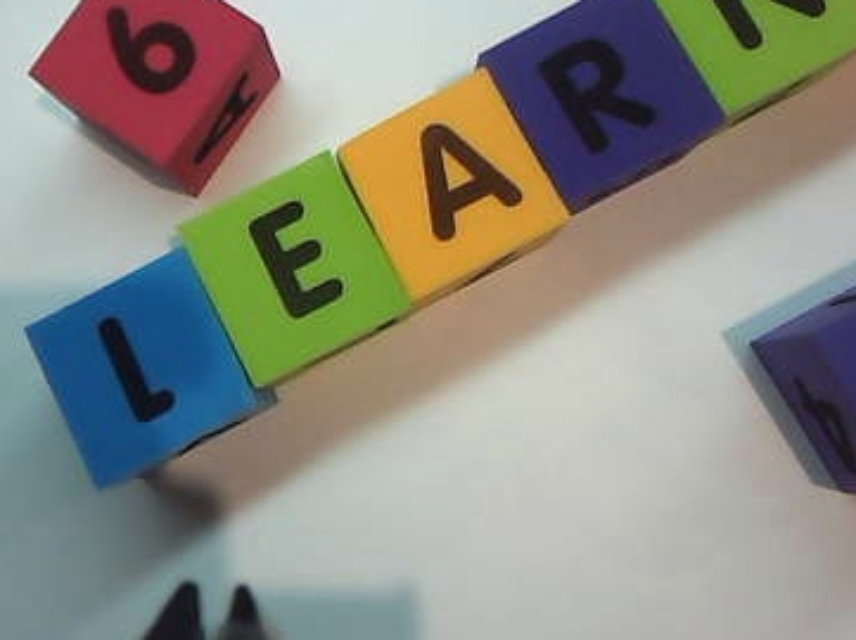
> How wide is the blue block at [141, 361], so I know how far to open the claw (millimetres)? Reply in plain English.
The physical width of the blue block at [141, 361] comes out to 49 mm.
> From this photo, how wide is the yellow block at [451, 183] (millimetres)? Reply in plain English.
The physical width of the yellow block at [451, 183] comes out to 48 mm.
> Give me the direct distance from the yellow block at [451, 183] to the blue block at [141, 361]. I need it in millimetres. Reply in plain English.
The segment joining the yellow block at [451, 183] and the blue block at [141, 361] has a length of 99 mm.
